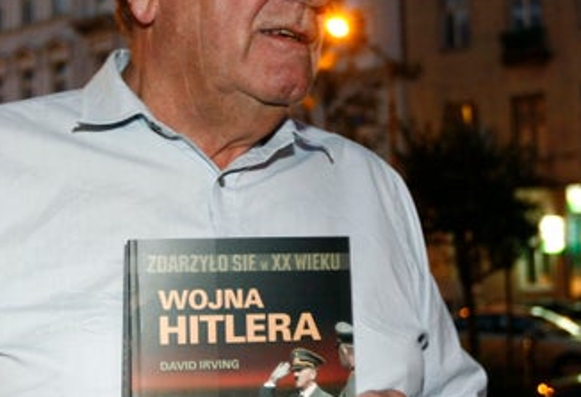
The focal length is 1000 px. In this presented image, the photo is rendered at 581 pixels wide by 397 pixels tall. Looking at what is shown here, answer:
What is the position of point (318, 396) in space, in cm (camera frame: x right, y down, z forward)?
(4, 27, 137)

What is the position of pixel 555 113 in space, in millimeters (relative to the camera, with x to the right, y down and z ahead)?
(6528, -2124, 25104)

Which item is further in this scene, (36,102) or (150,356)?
(36,102)

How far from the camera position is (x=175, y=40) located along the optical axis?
1937mm

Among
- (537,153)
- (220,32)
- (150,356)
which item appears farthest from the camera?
(537,153)

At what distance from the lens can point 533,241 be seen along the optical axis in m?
18.3

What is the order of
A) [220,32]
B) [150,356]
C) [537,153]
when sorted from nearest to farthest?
1. [150,356]
2. [220,32]
3. [537,153]

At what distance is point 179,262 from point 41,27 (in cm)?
3747

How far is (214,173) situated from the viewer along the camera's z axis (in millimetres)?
1860

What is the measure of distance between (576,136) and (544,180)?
1326mm

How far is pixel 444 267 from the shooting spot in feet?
86.2

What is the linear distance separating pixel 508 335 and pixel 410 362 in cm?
1382

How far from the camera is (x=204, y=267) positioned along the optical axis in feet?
4.42

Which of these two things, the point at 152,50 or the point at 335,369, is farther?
the point at 152,50

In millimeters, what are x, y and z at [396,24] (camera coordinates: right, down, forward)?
(2862, -4737, 27196)

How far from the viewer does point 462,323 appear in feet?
57.9

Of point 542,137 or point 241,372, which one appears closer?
point 241,372

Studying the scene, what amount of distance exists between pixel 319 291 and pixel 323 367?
0.10 meters

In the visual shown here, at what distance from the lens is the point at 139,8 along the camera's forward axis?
2.03 metres

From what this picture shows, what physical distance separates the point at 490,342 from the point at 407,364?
1557 centimetres

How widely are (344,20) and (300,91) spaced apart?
43.6 feet

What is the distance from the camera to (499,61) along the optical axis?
2586 cm

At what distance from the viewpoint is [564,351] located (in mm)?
16176
